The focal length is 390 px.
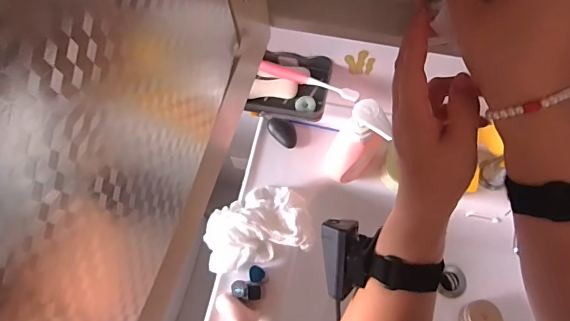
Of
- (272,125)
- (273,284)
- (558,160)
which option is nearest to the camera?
(558,160)

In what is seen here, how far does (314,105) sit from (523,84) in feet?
1.10

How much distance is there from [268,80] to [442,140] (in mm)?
337

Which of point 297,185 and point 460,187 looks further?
point 297,185

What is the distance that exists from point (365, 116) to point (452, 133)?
174 millimetres

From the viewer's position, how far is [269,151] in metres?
0.69

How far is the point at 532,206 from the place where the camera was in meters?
0.28

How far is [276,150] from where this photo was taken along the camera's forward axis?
0.69 m

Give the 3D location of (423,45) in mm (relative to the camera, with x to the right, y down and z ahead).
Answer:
(108, -89, 307)

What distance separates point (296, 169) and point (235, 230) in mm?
148

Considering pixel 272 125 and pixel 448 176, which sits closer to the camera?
pixel 448 176

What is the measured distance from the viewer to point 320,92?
0.57 m

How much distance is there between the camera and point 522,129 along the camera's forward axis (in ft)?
0.87

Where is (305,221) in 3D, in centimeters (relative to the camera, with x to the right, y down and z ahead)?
(3.3, 9.9, 63.9)

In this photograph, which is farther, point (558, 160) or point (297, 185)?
point (297, 185)

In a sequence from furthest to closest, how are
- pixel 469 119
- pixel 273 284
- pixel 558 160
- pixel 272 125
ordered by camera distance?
pixel 272 125 → pixel 273 284 → pixel 469 119 → pixel 558 160

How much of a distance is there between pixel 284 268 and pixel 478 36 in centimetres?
47.0

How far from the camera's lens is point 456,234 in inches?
30.06

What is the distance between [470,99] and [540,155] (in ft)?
0.21

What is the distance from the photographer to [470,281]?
737 millimetres

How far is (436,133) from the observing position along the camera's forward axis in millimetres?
298

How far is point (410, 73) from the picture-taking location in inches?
12.06

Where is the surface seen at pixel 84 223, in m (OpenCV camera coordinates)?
(-0.197, 0.061, 0.387)
